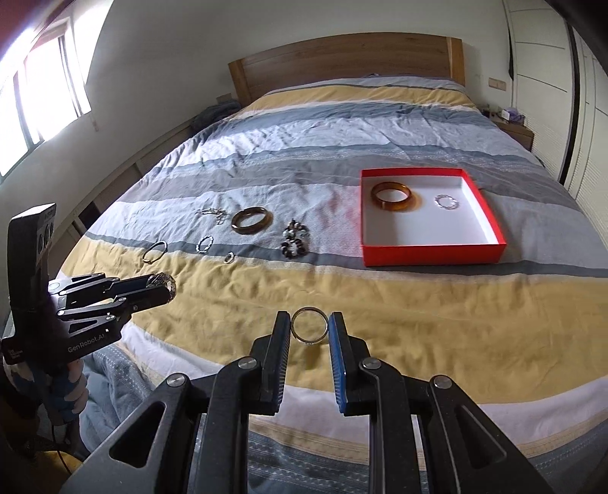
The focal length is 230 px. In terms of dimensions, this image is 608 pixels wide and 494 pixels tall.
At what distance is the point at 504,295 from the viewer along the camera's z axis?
223 millimetres

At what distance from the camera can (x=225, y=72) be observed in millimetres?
1492

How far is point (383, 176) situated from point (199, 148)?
992 millimetres

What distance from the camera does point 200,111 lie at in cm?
174.3

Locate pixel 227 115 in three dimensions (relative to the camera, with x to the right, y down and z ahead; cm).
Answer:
(-70.4, -123.8, 165.5)

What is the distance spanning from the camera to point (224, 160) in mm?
728

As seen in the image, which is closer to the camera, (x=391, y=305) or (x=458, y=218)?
(x=391, y=305)

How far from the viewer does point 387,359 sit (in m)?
0.218

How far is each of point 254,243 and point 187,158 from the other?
0.843m

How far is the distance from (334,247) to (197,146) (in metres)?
1.113

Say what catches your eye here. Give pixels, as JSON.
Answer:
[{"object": "thin metal ring", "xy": [304, 339]}, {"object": "clear bead bracelet", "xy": [447, 201]}]

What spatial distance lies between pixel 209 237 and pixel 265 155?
1.239 ft

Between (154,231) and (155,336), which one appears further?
(154,231)

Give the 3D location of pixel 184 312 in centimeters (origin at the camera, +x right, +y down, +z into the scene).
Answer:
(-18.6, 7.9, 30.6)

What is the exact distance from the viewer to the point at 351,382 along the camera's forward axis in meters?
0.072

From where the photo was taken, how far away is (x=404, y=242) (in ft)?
1.051

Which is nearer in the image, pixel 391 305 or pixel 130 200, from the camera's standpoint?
pixel 391 305

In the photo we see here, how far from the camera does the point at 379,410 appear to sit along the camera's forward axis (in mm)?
56
